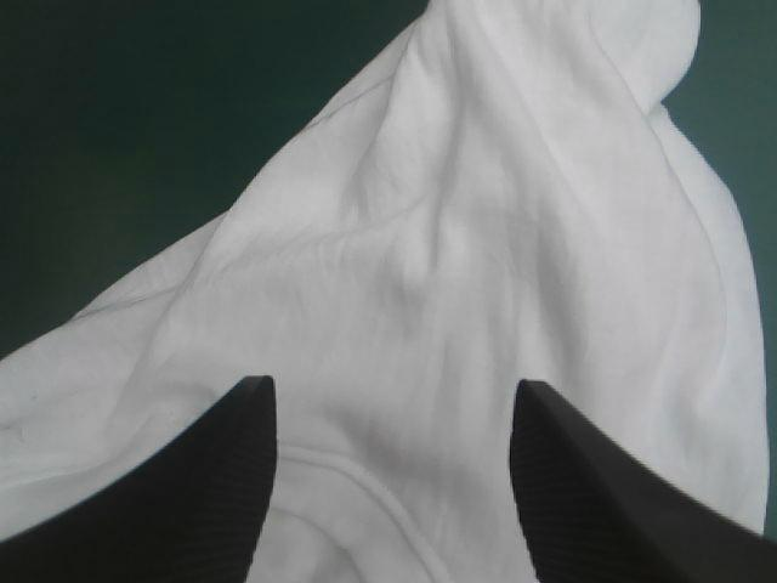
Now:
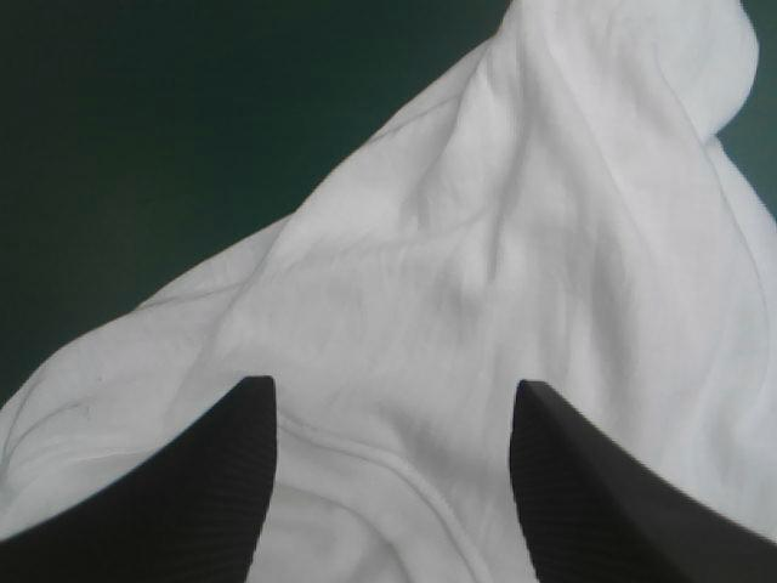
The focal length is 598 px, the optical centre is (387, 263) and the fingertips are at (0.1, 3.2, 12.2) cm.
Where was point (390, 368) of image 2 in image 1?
[335, 367]
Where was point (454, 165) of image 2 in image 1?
[390, 150]
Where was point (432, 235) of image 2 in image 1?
[372, 224]
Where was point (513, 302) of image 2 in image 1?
[458, 290]
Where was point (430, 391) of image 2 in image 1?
[377, 389]
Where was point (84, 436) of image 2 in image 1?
[19, 459]
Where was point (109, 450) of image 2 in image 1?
[48, 471]
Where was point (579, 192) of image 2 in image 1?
[518, 172]
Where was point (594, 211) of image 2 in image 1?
[534, 191]
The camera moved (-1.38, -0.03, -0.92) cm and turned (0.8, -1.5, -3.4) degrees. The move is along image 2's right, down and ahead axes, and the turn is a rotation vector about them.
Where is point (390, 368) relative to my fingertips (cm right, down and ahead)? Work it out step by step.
Same point in image 1: (335, 367)
Lens distortion: small
Corrected for the turn = (335, 367) rotated by (-0.8, 1.5, 3.4) degrees = (344, 373)
Shift in x = 344 − 390 = -46 px
Pixels from centre = 344 − 387 = -43 px
Depth = (focal length × move right − pixels from centre × move ahead) / shift = (598 × (-1.38) − (-43) × (-0.92)) / (-46) = (-825.24 − 39.56) / (-46) = -864.8 / (-46) = 18.8 cm
Right of the camera = (x − centre x) × depth / focal length = (390 − 387) × 18.8 / 598 = 0.1 cm
Down from the camera = (y − centre y) × depth / focal length = (368 − 263) × 18.8 / 598 = 3.3 cm
Offset = (right, down, depth) − fingertips = (0.1, 3.3, 18.8) − (0.1, 3.2, 12.2) = (0.0, 0.1, 6.6) cm
Would the fingertips close on that exact spot? no
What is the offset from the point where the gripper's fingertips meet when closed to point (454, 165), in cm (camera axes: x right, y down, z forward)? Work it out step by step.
Same point in image 1: (390, 150)
Lens distortion: small
Corrected for the turn = (390, 150) rotated by (-0.8, 1.5, 3.4) degrees = (412, 159)
Shift in x = 412 − 454 = -42 px
Pixels from centre = 412 − 387 = 25 px
Depth = (focal length × move right − pixels from centre × move ahead) / shift = (598 × (-1.38) − 25 × (-0.92)) / (-42) = (-825.24 − (-23)) / (-42) = -802.24 / (-42) = 19.1 cm
Right of the camera = (x − centre x) × depth / focal length = (454 − 387) × 19.1 / 598 = 2.1 cm
Down from the camera = (y − centre y) × depth / focal length = (165 − 263) × 19.1 / 598 = -3.1 cm
Offset = (right, down, depth) − fingertips = (2.1, -3.1, 19.1) − (0.1, 3.2, 12.2) = (2.0, -6.3, 6.9) cm
Would the fingertips close on that exact spot? no
